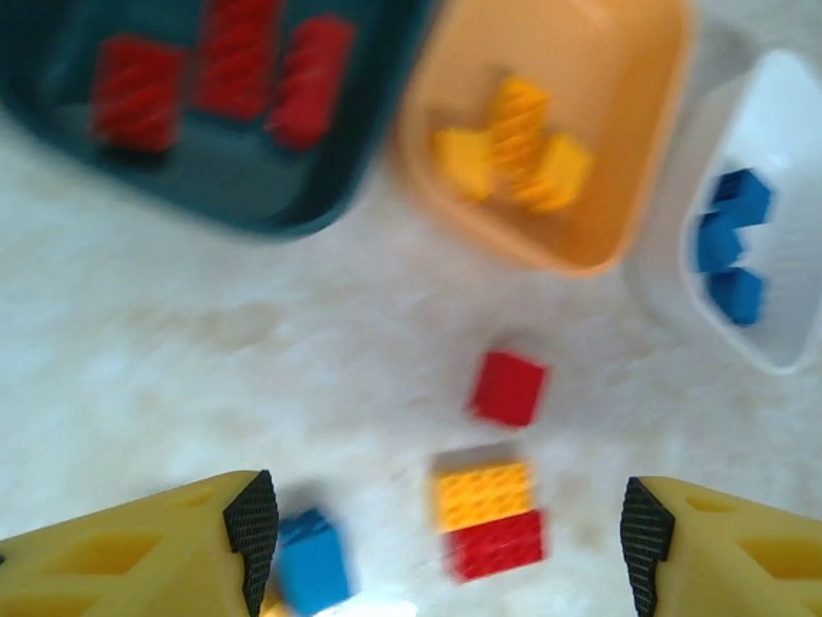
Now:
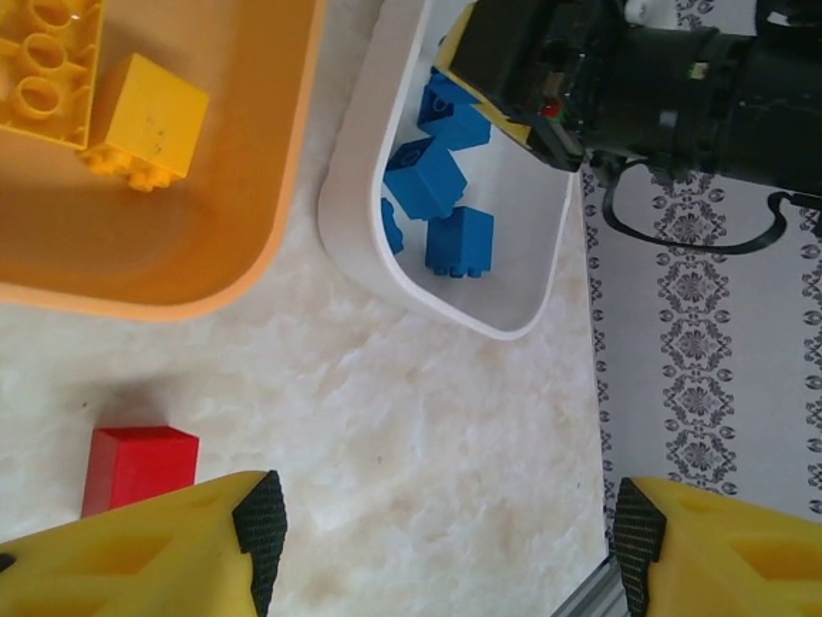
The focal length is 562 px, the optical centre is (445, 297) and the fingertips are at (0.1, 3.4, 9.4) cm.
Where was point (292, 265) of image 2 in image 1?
[607, 288]
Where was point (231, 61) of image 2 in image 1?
[601, 141]
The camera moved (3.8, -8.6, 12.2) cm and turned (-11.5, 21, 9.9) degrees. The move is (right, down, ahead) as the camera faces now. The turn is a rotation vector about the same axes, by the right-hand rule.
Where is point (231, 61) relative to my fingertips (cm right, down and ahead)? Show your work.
In image 1: (601, 141)
Lens distortion: small
With the camera's turn undone = (601, 141) rotated by (11.5, -21, -9.9) degrees = (354, 7)
Disparity in x = 354 - 231 = 123 px
Pixels from centre = 354 - 445 = -91 px
Depth = (focal length · move right - pixels from centre · move ahead) / disparity = (562 · 3.8 - (-91) · 12.2) / 123 = (2135.6 - (-1110.2)) / 123 = 3245.8 / 123 = 26.4 cm
Right of the camera ≈ -10.2 cm
Down from the camera ≈ -11.2 cm
From the fingertips = (right, down, depth) - fingertips = (-10.2, -11.2, 26.4) - (0.1, 3.4, 9.4) = (-10.3, -14.6, 17.0) cm
Would closing now pinch that exact spot? no
